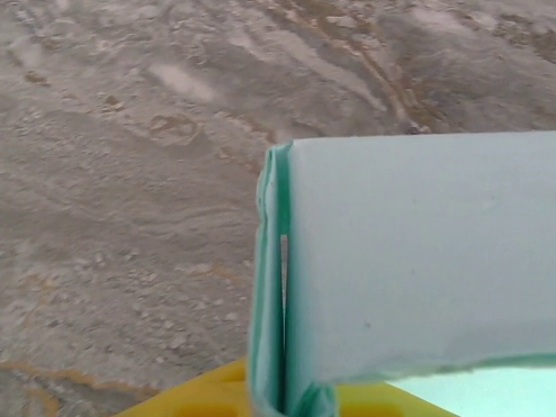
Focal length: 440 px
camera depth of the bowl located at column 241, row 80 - not found
